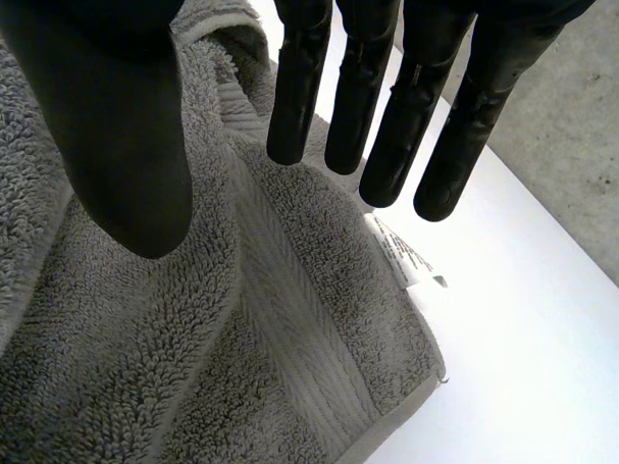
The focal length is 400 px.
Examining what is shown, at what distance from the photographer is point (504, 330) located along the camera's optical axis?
298mm

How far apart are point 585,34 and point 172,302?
61.9 centimetres

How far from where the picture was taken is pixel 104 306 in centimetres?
14.5

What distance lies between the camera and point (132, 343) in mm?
141

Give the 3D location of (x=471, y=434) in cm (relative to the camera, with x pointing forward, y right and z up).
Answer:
(21.4, 8.7, -10.9)

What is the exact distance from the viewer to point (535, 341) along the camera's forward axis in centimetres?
31.4

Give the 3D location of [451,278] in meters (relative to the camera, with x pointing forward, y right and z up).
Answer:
(0.304, 0.107, -0.035)

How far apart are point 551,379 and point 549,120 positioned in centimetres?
41.1

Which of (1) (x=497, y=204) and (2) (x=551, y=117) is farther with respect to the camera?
(2) (x=551, y=117)

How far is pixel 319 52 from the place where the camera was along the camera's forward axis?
0.141m

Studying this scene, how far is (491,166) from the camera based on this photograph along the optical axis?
0.556m

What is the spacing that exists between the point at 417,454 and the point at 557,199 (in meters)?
0.509

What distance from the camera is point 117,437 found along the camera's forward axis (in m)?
0.125

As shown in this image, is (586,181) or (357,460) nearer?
(357,460)

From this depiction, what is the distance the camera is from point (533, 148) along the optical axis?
0.581 meters

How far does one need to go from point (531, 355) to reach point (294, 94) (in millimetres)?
267

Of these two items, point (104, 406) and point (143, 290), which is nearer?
point (104, 406)

